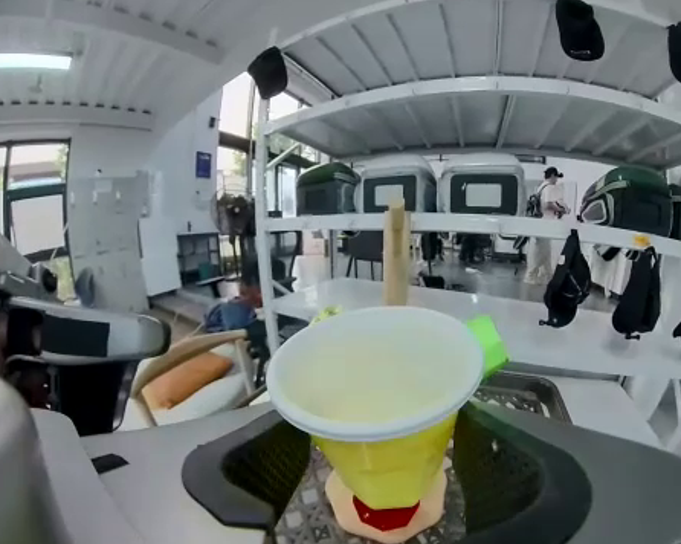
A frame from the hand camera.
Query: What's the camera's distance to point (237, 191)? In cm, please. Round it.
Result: 437 centimetres
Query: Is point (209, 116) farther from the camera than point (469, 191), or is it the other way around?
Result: Point (209, 116)
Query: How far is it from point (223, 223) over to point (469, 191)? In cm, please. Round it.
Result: 414 centimetres
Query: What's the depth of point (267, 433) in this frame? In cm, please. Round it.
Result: 6 centimetres
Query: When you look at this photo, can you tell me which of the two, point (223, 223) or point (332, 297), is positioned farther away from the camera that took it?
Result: Point (223, 223)
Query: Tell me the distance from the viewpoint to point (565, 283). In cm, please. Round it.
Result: 42 centimetres
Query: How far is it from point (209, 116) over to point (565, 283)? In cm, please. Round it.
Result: 518 centimetres
